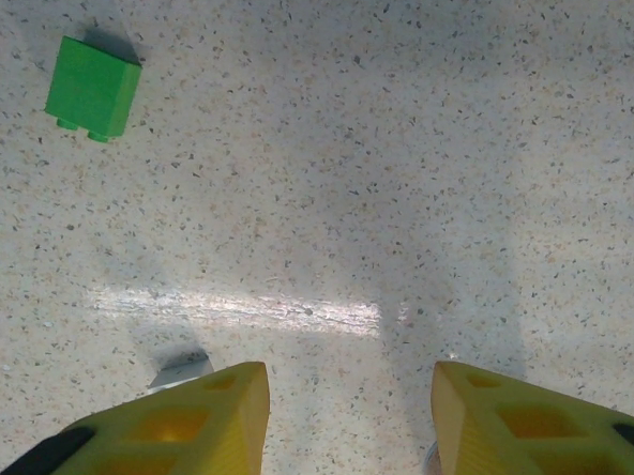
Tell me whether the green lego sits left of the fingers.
Yes.
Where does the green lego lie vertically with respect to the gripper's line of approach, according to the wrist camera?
4.6 centimetres up.
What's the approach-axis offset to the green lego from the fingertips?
14.1 centimetres.
